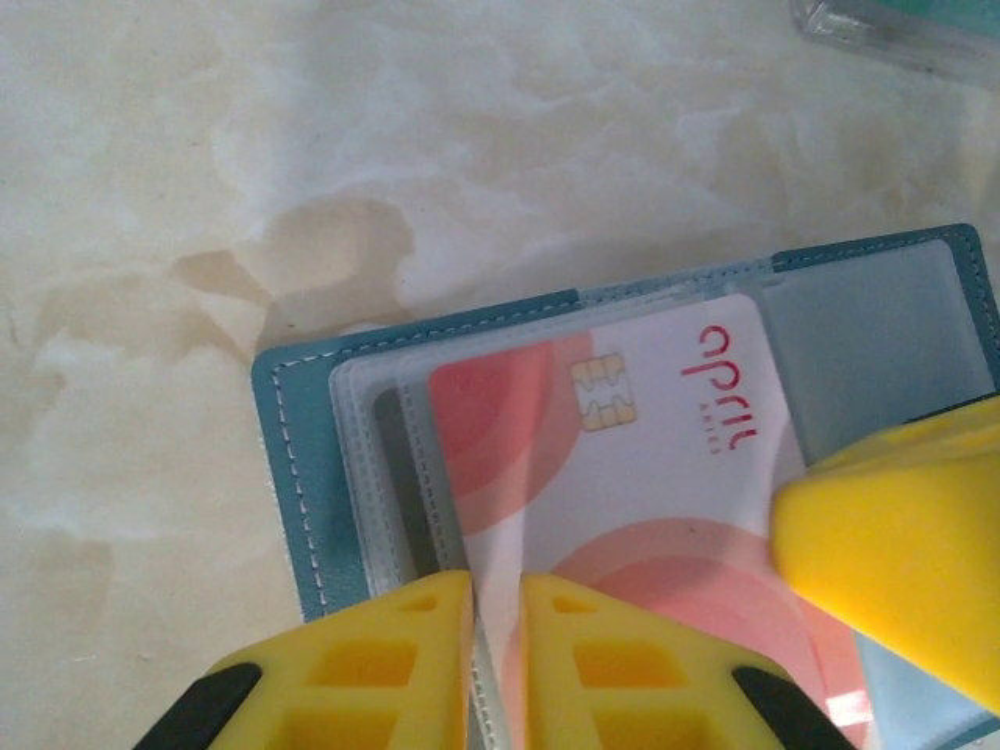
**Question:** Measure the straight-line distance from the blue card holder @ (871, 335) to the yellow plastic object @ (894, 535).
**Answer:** distance from the blue card holder @ (871, 335) to the yellow plastic object @ (894, 535) is roughly 64 millimeters

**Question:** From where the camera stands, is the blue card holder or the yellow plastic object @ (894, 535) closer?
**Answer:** The blue card holder and the yellow plastic object @ (894, 535) differ in depth, and the closer of them is the yellow plastic object.

